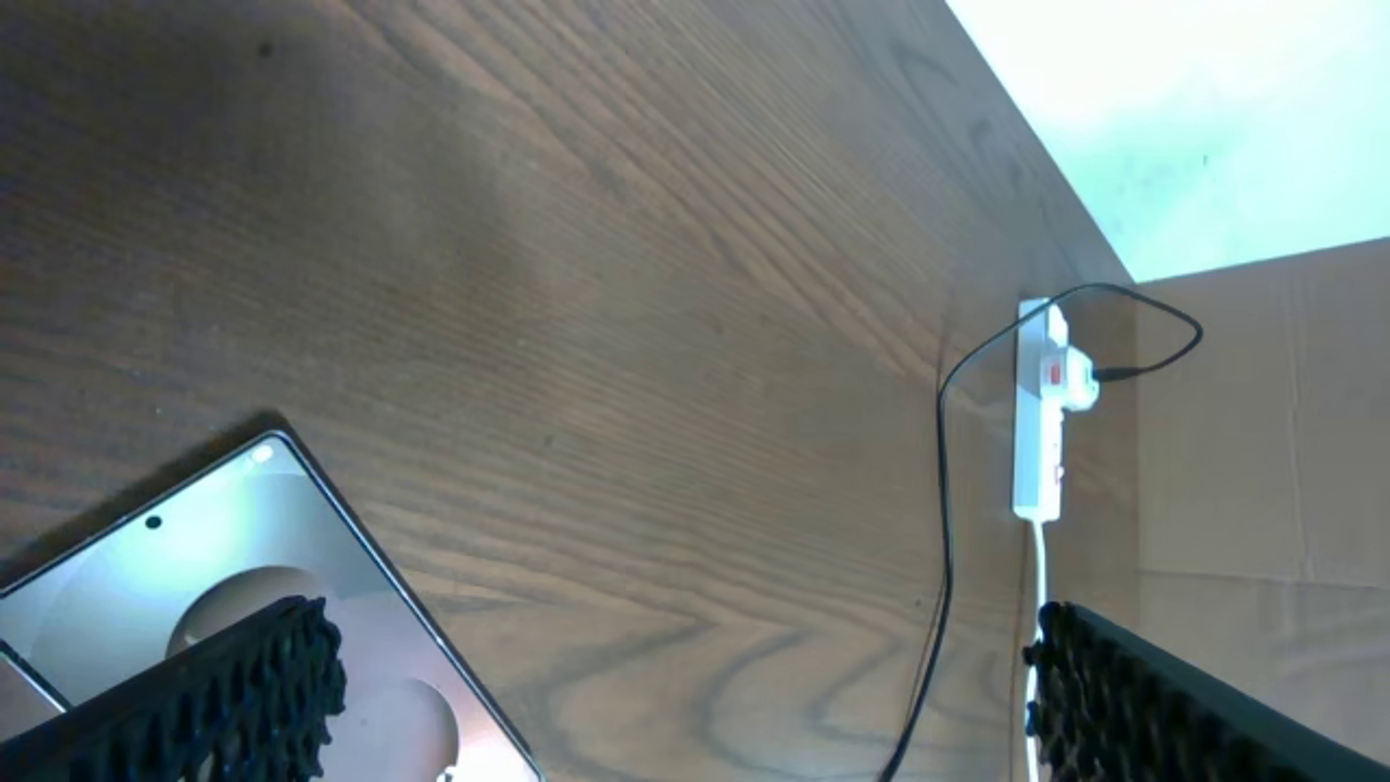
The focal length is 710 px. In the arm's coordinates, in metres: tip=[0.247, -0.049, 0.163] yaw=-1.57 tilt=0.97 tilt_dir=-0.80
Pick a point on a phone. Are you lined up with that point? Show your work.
Phone: pixel (196, 541)
Going straight down, the gripper lands at: (292, 563)
Gap right in the image ≈ -0.025 m
Gap up in the image ≈ 0.007 m
Image right, in the arm's axes = (cos(yaw), sin(yaw)) = (cos(-1.57), sin(-1.57)) = (0.001, -1.000)
Image up, in the arm's axes = (-sin(yaw), cos(yaw)) = (1.000, 0.001)
Move = gap right × image right + gap up × image up = -0.025 × (0.001, -1.000) + 0.007 × (1.000, 0.001) = (0.007, 0.025) m
Goal = tip + move = (0.247, -0.049) + (0.007, 0.025) = (0.254, -0.024) m
Distance to move = √(0.007² + 0.025²) = 0.026 m
Lined up (within 0.02 m)? 0.026 ≥ 0.02, so no
